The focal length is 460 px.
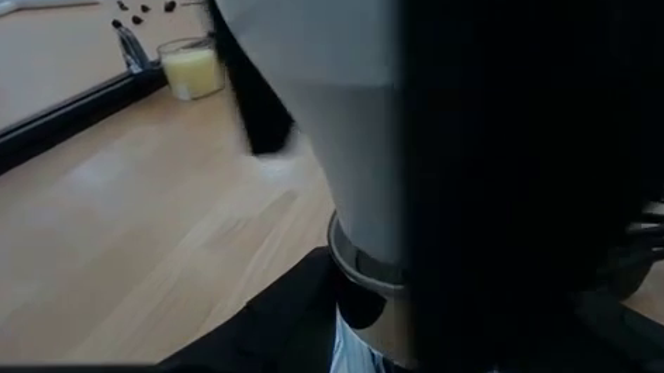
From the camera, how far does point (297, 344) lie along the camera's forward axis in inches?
2.65

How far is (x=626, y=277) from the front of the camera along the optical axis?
0.555 ft

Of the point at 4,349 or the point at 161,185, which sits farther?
the point at 161,185

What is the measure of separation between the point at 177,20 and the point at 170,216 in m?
0.558

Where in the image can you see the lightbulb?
(308, 86)

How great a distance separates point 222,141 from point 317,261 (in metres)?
0.264

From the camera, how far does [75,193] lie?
30.0 centimetres

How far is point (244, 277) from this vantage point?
0.704 feet

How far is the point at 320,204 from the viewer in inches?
10.22

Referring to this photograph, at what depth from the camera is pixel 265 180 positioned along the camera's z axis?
28.8 centimetres

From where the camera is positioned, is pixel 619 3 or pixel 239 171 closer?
pixel 619 3

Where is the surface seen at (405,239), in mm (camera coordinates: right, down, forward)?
(12, 9, 73)

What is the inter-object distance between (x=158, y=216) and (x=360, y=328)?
0.204 m

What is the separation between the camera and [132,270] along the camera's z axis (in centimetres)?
22.8

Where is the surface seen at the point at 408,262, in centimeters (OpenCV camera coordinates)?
(1.3, 1.3, 7.6)

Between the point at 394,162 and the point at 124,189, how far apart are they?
272 mm

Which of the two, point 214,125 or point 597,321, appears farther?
point 214,125

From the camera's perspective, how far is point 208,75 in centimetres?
42.1
